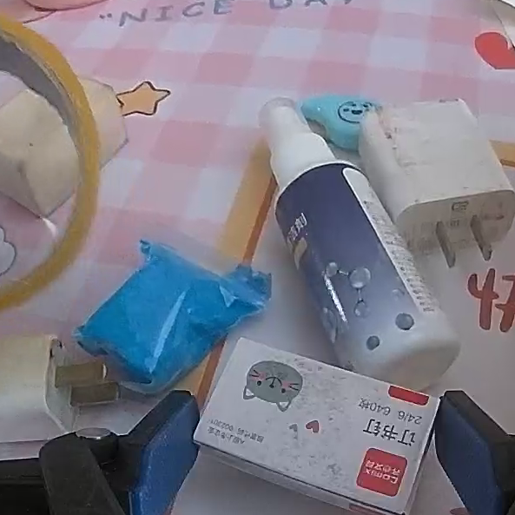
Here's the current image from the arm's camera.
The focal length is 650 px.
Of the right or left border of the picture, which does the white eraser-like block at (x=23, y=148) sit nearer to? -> left
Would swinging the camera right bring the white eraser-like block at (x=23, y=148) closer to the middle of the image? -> no
